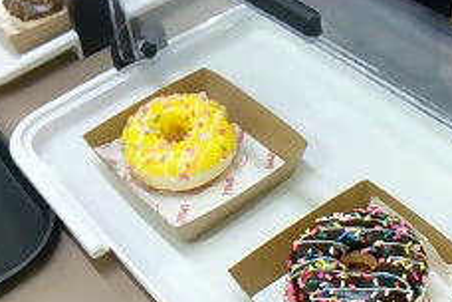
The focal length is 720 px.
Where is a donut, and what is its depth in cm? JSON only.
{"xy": [359, 263], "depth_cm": 45.9}
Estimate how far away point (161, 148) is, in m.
0.560
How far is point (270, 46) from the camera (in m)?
0.700
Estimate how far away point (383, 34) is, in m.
0.397
